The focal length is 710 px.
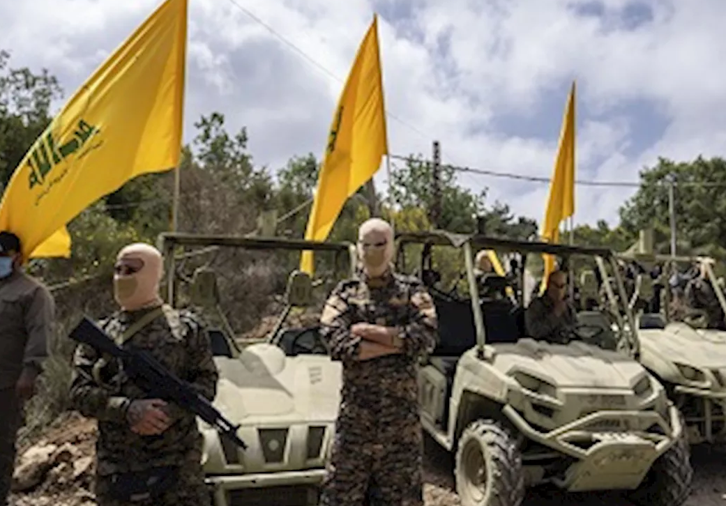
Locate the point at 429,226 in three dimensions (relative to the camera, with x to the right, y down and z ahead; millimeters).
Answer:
(2346, -941, 24905)

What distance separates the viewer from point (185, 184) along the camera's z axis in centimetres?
1734

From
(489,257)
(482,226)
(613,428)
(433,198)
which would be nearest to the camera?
(613,428)

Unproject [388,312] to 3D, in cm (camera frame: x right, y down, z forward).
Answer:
(12, 28, 341)

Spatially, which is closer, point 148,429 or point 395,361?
point 148,429

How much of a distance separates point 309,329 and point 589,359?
190cm

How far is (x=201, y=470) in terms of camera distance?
116 inches

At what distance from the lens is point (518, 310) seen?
5.88 meters

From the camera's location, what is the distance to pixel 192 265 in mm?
12700

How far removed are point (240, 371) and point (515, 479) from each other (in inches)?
66.9

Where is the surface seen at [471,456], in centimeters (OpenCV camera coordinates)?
(69, 129, 454)

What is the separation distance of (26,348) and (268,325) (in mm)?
8757

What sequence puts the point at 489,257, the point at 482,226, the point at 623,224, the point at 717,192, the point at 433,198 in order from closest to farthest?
the point at 482,226 < the point at 489,257 < the point at 433,198 < the point at 717,192 < the point at 623,224

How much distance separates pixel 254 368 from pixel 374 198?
4.48 m

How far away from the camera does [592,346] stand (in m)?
5.17

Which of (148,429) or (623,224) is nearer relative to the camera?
(148,429)

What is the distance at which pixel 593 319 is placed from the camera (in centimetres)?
603

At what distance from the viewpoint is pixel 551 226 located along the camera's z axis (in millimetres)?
8945

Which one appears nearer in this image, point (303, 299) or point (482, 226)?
point (303, 299)

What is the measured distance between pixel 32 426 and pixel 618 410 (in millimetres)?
4846

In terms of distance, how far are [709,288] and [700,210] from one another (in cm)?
3507

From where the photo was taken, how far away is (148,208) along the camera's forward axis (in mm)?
19732

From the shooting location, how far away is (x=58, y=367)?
22.9ft
